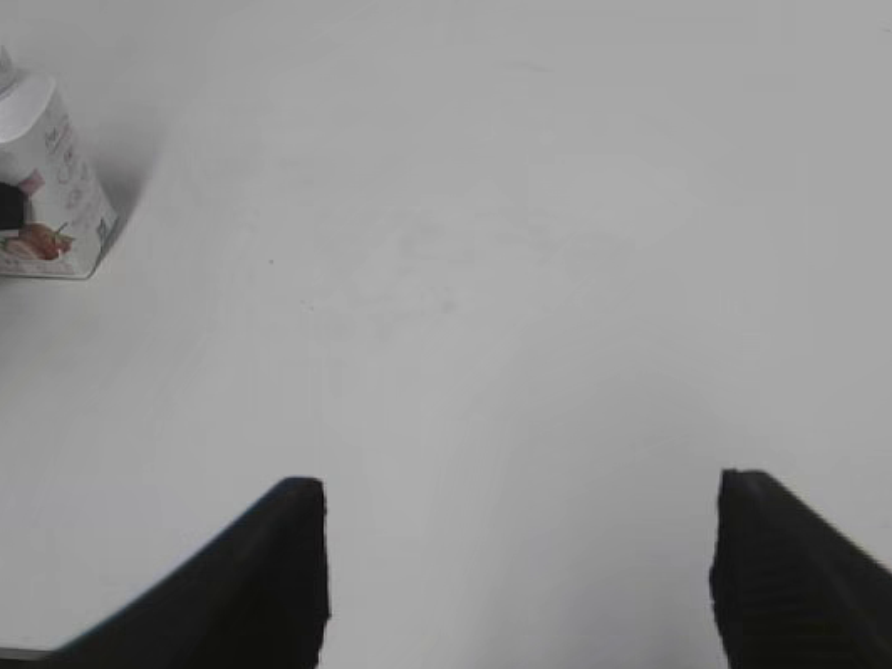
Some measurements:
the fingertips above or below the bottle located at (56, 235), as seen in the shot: below
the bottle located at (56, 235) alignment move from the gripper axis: left by 236 millimetres, then down by 44 millimetres
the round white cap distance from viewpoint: 383 millimetres
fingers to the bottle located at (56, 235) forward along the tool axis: 325 millimetres
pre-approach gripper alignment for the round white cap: left by 234 millimetres, then up by 36 millimetres
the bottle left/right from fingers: left by 236 millimetres
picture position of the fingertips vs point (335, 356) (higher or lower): lower
